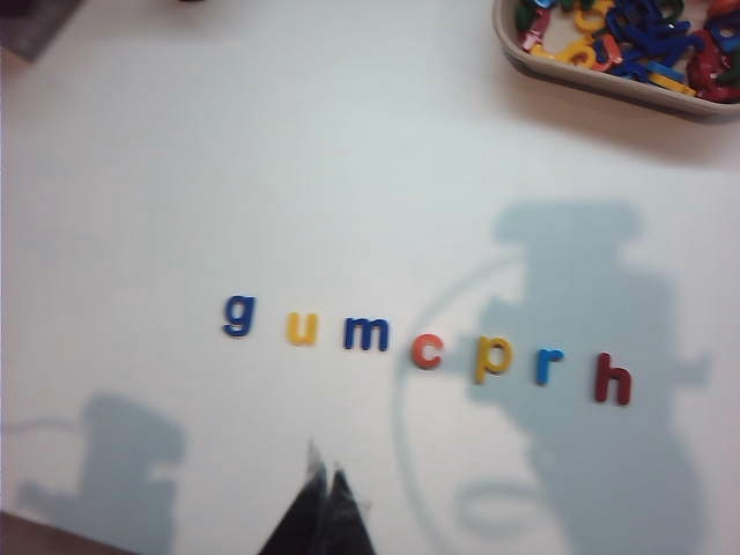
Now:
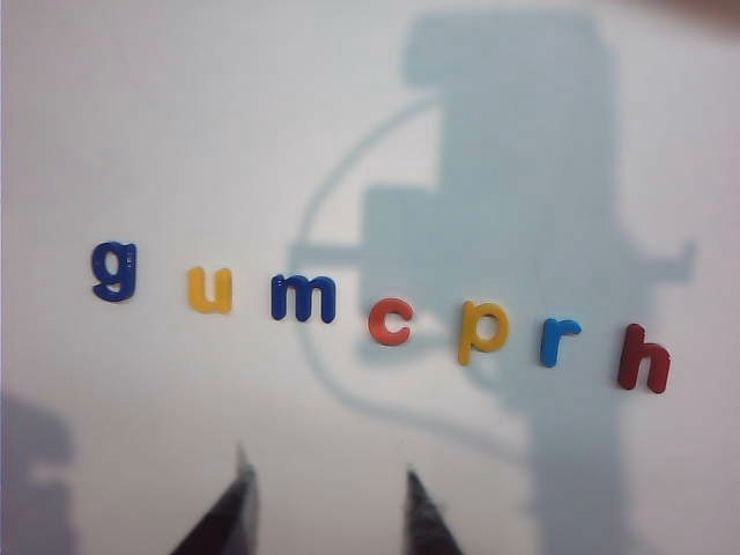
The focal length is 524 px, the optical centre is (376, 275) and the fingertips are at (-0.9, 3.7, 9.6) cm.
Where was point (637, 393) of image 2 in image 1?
[608, 406]
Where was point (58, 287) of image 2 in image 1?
[197, 327]
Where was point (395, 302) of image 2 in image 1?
[431, 337]
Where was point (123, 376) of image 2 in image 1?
[232, 392]
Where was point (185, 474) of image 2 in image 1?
[267, 469]
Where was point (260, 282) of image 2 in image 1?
[337, 323]
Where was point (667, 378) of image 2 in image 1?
[630, 394]
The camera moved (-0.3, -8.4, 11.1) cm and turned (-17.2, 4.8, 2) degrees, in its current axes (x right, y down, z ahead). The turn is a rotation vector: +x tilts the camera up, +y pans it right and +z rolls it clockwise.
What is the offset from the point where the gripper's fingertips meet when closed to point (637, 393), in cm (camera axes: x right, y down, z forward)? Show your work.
Same point in image 1: (608, 406)
Lens distortion: small
With the camera's turn undone = (608, 406) rotated by (17.2, -4.8, -2) degrees = (553, 237)
Parallax in y = 237 - 393 = -156 px
Pixels from centre = 237 - 275 = -38 px
Depth = (focal length × move down - pixels from centre × move ahead) / parallax = (524 × (-8.4) - (-38) × 11.1) / (-156) = (-4401.6 - (-421.8)) / (-156) = -3979.8 / (-156) = 25.5 cm
Right of the camera = (x - centre x) × depth / focal length = (637 - 376) × 25.5 / 524 = 12.7 cm
Down from the camera = (y - centre y) × depth / focal length = (393 - 275) × 25.5 / 524 = 5.7 cm
From the fingertips = (right, down, depth) - fingertips = (12.7, 5.7, 25.5) - (-0.9, 3.7, 9.6) = (13.6, 2.0, 15.9) cm
Would the fingertips close on that exact spot? no
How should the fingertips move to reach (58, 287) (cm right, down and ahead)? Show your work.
Same point in image 1: (197, 327)
Lens distortion: small
With the camera's turn undone = (197, 327) rotated by (17.2, -4.8, -2) degrees = (142, 175)
Parallax in y = 175 - 287 = -112 px
Pixels from centre = 175 - 275 = -100 px
Depth = (focal length × move down - pixels from centre × move ahead) / parallax = (524 × (-8.4) - (-100) × 11.1) / (-112) = (-4401.6 - (-1110)) / (-112) = -3291.6 / (-112) = 29.4 cm
Right of the camera ≈ -17.7 cm
Down from the camera ≈ 0.6 cm
From the fingertips = (right, down, depth) - fingertips = (-17.7, 0.6, 29.4) - (-0.9, 3.7, 9.6) = (-16.8, -3.1, 19.8) cm
Would the fingertips close on that exact spot? no
